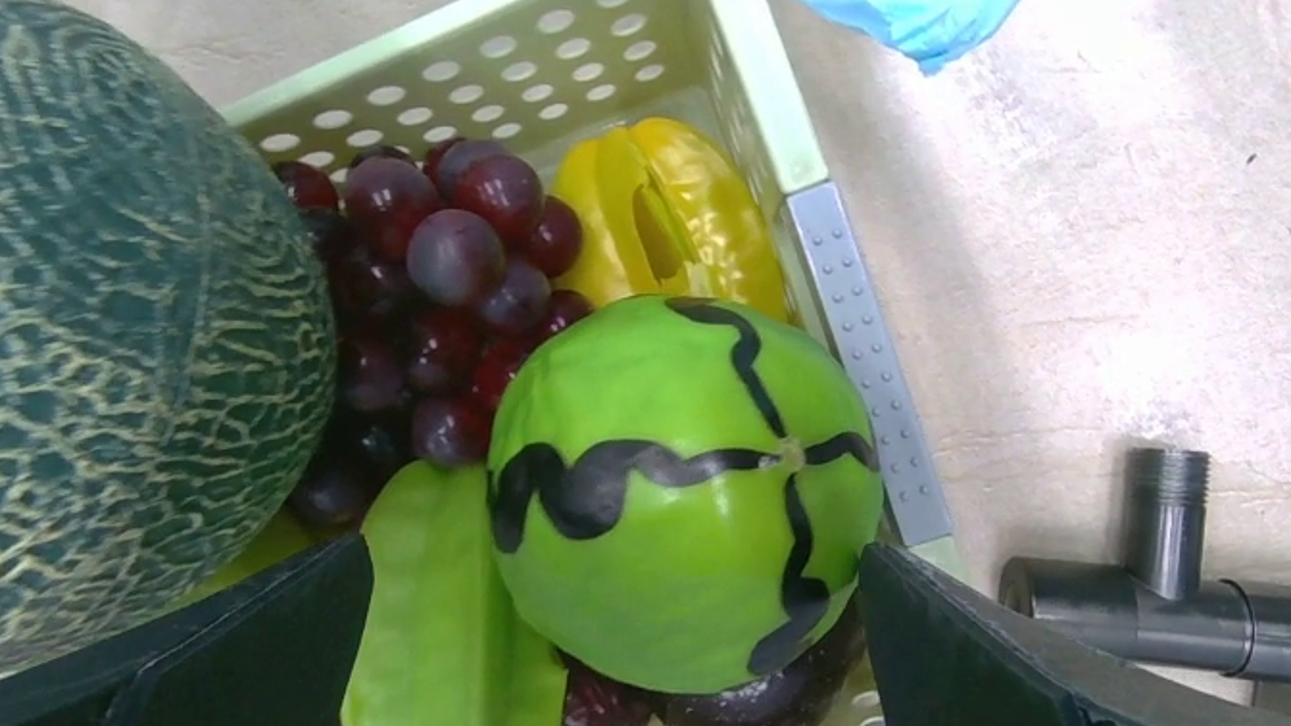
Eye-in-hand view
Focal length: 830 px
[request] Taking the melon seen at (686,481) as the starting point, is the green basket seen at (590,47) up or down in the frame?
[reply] Up.
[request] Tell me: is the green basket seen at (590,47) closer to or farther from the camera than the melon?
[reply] Farther.
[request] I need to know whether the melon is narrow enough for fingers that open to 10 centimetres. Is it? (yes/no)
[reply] Yes.
